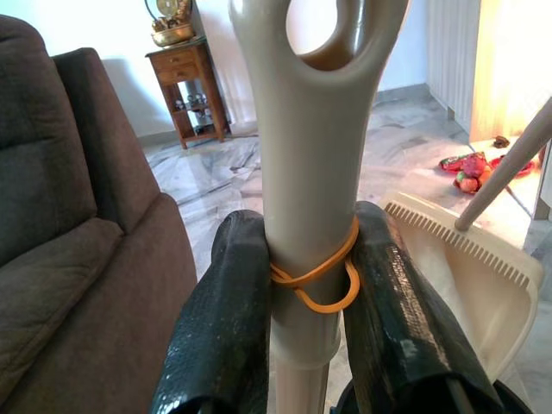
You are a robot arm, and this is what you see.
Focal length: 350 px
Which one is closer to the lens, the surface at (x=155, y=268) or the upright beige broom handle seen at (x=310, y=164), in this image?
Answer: The upright beige broom handle seen at (x=310, y=164)
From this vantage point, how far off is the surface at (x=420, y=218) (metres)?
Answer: ~0.450 metres
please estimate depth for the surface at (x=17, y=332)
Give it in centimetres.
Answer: ~49.3 centimetres
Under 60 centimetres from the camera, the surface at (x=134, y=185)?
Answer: No
